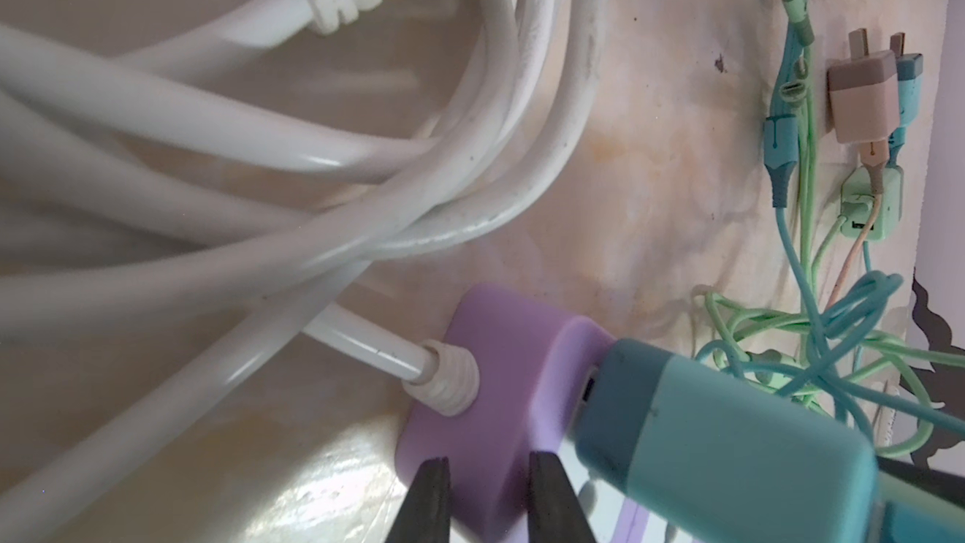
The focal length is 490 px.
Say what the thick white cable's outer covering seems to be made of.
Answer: It seems to be made of smooth, flexible plastic or rubber.
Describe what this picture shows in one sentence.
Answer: A close-up of a worn surface shows thick white cables, a purple block with a teal adapter against it, and thinner teal, green and orange cords with plugs in the background, with dark gripper tips at the bottom edge.
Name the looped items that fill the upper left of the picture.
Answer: Thick white cables
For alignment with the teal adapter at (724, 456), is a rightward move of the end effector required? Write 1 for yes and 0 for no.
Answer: 1
